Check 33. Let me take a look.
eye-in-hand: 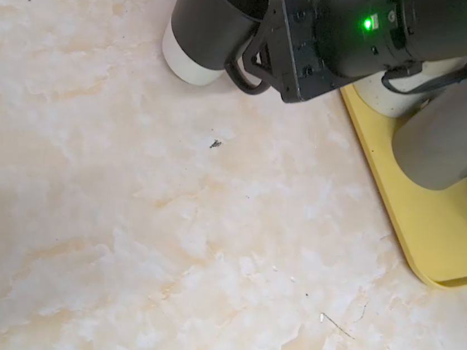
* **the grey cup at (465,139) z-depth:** 377 mm.
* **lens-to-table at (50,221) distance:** 293 mm.
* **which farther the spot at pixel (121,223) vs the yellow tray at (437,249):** The yellow tray at (437,249).
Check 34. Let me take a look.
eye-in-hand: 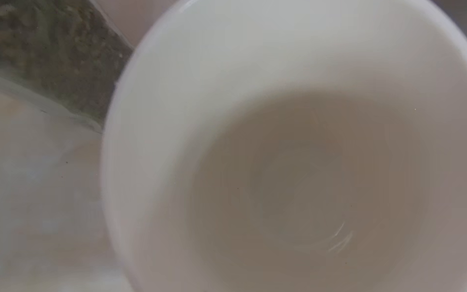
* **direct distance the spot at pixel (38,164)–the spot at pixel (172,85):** 131 mm.
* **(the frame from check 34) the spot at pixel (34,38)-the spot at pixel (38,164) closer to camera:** The spot at pixel (34,38).
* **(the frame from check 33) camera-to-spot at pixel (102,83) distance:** 368 mm.
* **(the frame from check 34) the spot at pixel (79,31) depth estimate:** 134 mm.
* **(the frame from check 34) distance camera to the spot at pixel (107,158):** 71 mm.
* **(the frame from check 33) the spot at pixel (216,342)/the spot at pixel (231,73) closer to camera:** The spot at pixel (216,342).
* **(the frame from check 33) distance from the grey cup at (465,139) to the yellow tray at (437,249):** 104 mm.
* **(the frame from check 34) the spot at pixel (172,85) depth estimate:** 81 mm.
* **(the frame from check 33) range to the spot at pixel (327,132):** 431 mm.
